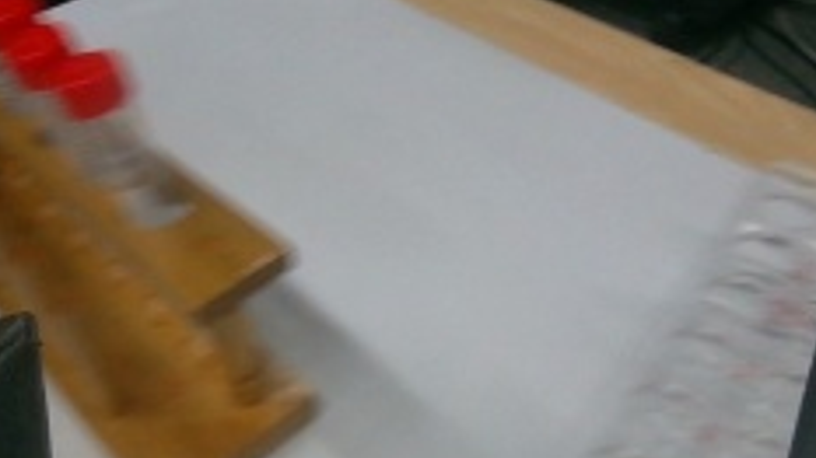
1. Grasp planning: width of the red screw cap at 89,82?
1.7 centimeters
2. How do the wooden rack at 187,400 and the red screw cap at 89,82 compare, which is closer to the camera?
the red screw cap
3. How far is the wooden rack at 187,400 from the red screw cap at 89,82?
11.8 centimeters
